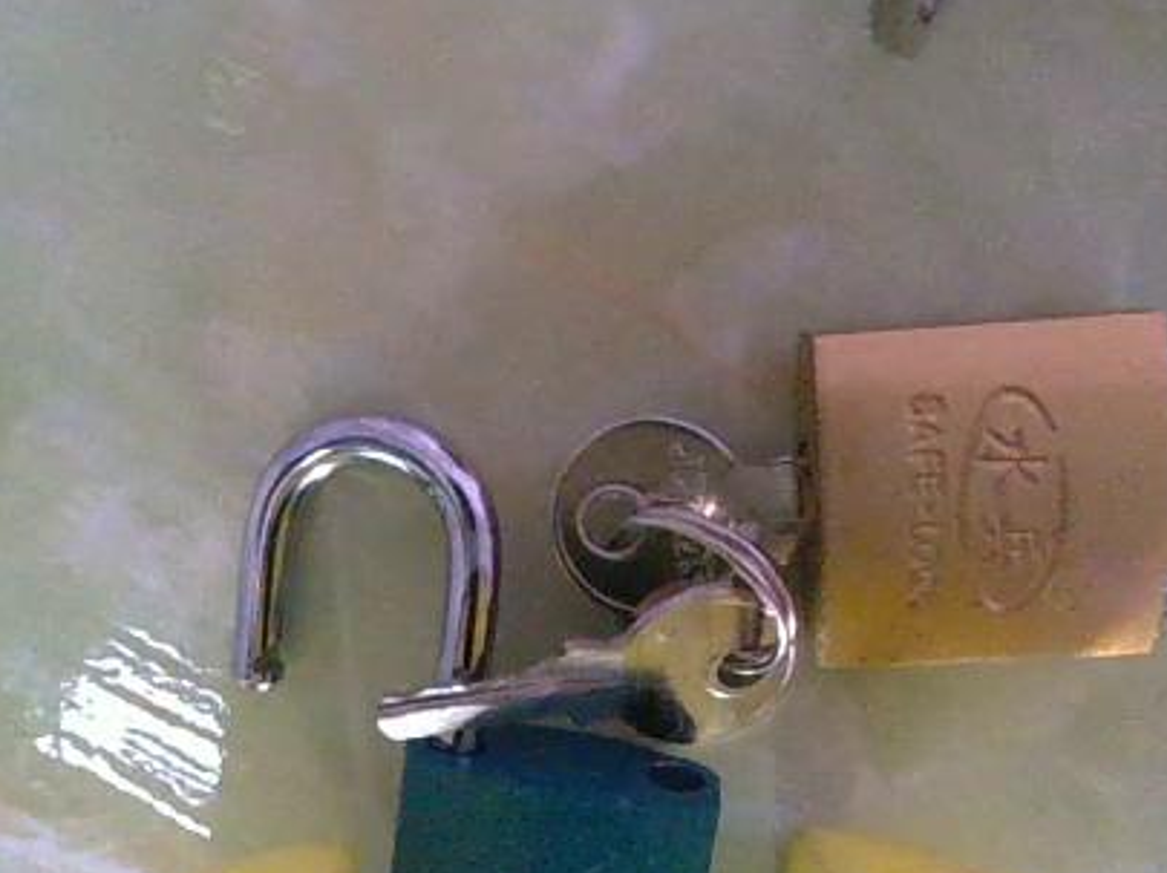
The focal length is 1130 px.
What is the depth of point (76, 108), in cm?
8.7
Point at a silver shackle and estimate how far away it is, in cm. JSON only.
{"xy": [355, 442], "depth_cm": 8.9}
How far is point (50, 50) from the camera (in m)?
0.087
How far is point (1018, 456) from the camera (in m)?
0.076
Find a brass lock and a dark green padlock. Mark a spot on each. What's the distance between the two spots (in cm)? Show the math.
Brass lock: at (969, 505), depth ≈ 7.7 cm
Dark green padlock: at (554, 845), depth ≈ 8.3 cm
Gap in the image plane ≈ 3.8 cm
Depth gap = 8.3 - 7.7 = 0.6 cm
Total distance = sqrt(gap in the image plane^2 + depth gap^2) = sqrt(3.8^2 + 0.6^2) = 3.8 cm
